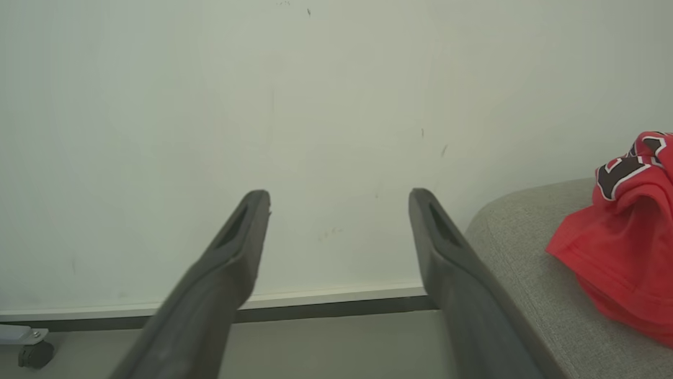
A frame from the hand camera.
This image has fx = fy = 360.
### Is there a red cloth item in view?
Yes, there is.

### Guess how far point (177, 101) is from the lens. (Unit: cm)
58.3 cm

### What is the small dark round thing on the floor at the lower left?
It is a caster wheel attached to the end of a light-coloured leg.

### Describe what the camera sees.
Two dark gripper fingers reach up in front of a plain, pale wall with a few scuff marks. On the right, a red fabric item with black and white markings lies on a grey upholstered surface. A caster wheel on a pale leg sits on the floor at the lower left.

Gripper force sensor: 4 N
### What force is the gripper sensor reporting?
The gripper force sensor is reporting 4 N.

